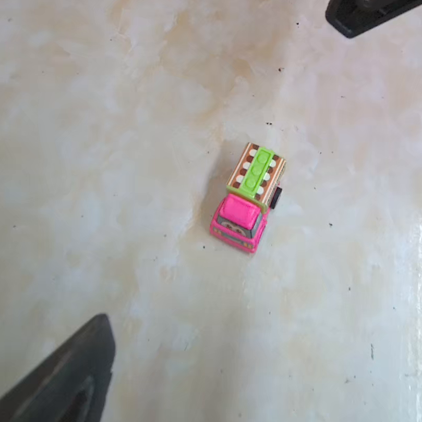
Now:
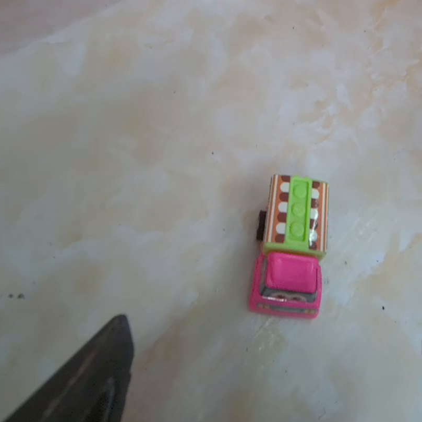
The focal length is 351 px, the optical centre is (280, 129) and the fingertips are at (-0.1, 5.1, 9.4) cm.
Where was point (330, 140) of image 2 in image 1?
[116, 150]
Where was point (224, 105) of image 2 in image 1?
[6, 179]
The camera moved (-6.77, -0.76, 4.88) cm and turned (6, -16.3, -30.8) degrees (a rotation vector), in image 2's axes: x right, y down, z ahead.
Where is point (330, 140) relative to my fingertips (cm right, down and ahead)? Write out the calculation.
Same point in image 1: (116, 150)
Lens distortion: small
With the camera's turn undone = (116, 150) rotated by (-6, 16.3, 30.8) degrees = (224, 127)
Parallax in x = 224 − 330 = -106 px
Pixels from centre = 224 − 280 = -56 px
Depth = (focal length × move right − pixels from centre × move ahead) ÷ parallax = (351 × (-6.77) − (-56) × 4.88) ÷ (-106) = (-2376.27 − (-273.28)) ÷ (-106) = -2102.99 ÷ (-106) = 19.8 cm
Right of the camera = (x − centre x) × depth ÷ focal length = (330 − 280) × 19.8 ÷ 351 = 2.8 cm
Down from the camera = (y − centre y) × depth ÷ focal length = (140 − 129) × 19.8 ÷ 351 = 0.6 cm
From the fingertips = (right, down, depth) − fingertips = (2.8, 0.6, 19.8) − (-0.1, 5.1, 9.4) = (2.9, -4.5, 10.4) cm
If I closed now, would that point be between the fingertips? no
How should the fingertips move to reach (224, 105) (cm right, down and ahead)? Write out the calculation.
Same point in image 1: (6, 179)
Lens distortion: small
With the camera's turn undone = (6, 179) rotated by (-6, 16.3, 30.8) degrees = (139, 103)
Parallax in x = 139 − 224 = -85 px
Pixels from centre = 139 − 280 = -141 px
Depth = (focal length × move right − pixels from centre × move ahead) ÷ parallax = (351 × (-6.77) − (-141) × 4.88) ÷ (-85) = (-2376.27 − (-688.08)) ÷ (-85) = -1688.19 ÷ (-85) = 19.9 cm
Right of the camera = (x − centre x) × depth ÷ focal length = (224 − 280) × 19.9 ÷ 351 = -3.2 cm
Down from the camera = (y − centre y) × depth ÷ focal length = (105 − 129) × 19.9 ÷ 351 = -1.4 cm
From the fingertips = (right, down, depth) − fingertips = (-3.2, -1.4, 19.9) − (-0.1, 5.1, 9.4) = (-3.1, -6.5, 10.5) cm
If I closed now, would that point be between the fingertips? no
